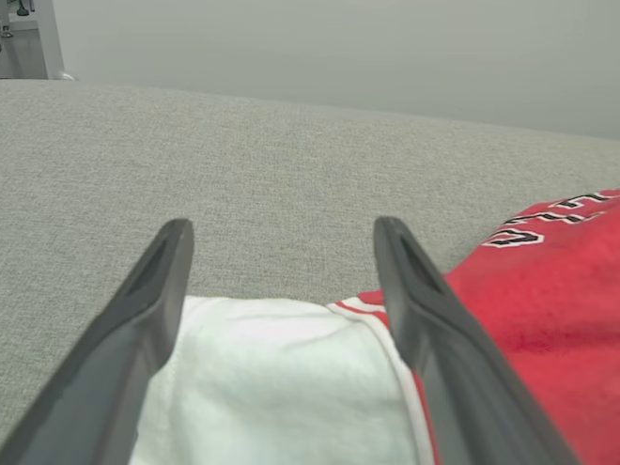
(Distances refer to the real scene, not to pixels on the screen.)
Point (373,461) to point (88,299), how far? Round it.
My estimate is 0.15 m.
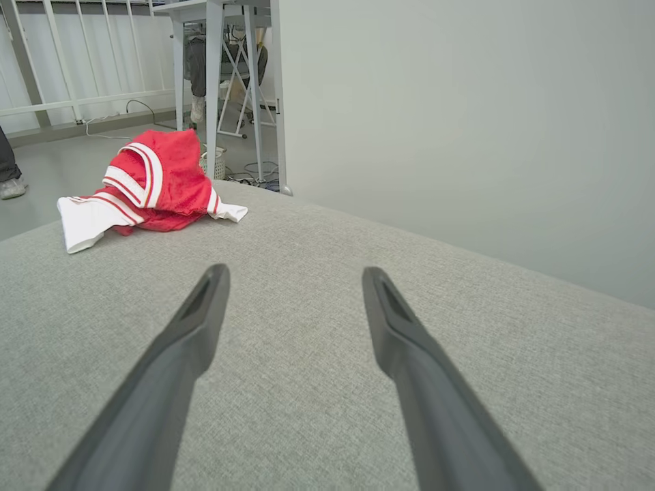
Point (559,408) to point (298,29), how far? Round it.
My estimate is 0.71 m.
